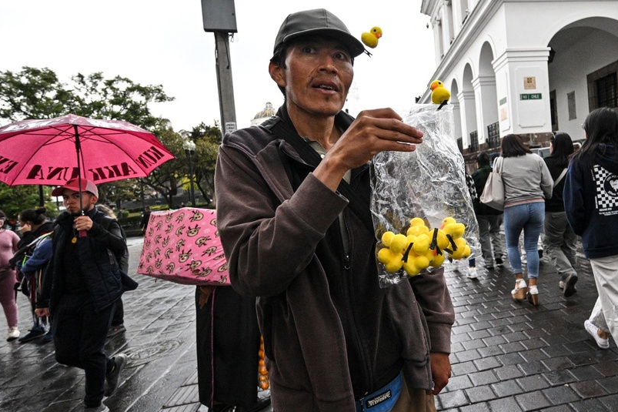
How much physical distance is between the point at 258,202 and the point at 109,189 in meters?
33.1

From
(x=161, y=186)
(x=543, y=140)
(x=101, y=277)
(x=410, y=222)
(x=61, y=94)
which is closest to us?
(x=410, y=222)

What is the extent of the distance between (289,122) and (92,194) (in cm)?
307

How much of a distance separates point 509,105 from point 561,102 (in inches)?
317

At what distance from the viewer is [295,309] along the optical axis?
3.80 ft

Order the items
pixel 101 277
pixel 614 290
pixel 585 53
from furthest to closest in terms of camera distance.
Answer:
1. pixel 585 53
2. pixel 101 277
3. pixel 614 290

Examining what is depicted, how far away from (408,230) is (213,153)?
31.1 meters

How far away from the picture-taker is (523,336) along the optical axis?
12.6 ft

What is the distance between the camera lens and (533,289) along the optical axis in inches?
180

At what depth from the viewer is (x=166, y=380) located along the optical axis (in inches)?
157

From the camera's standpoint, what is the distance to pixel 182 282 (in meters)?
2.94

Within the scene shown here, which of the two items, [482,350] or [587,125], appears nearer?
[587,125]

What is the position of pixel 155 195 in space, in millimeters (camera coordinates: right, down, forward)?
(-18966, -1251, 48820)

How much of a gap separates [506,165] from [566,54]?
18.9m

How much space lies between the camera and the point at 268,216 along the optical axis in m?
1.15

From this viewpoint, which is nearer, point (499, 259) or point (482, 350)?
point (482, 350)

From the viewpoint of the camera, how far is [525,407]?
2.73m

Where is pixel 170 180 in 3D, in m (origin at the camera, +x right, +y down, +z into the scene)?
(-11.37, -2.10, 32.46)

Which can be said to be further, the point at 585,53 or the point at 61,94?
the point at 61,94

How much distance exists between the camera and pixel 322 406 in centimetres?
117

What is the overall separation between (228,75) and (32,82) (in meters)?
20.3

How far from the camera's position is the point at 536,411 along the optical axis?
2670 mm

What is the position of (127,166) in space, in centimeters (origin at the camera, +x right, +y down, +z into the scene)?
(-191, -42, 418)
